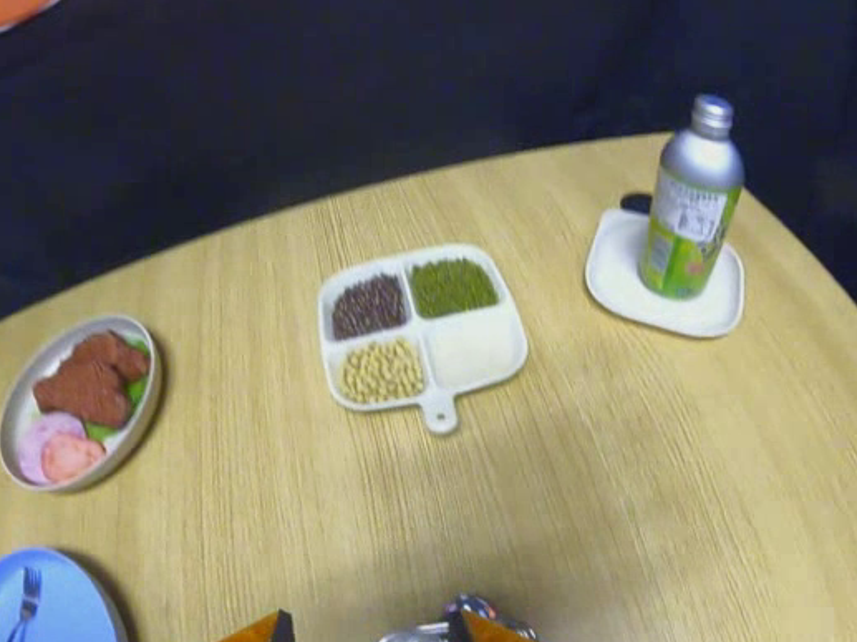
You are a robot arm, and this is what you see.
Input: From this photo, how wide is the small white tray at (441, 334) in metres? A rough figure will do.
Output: 0.15
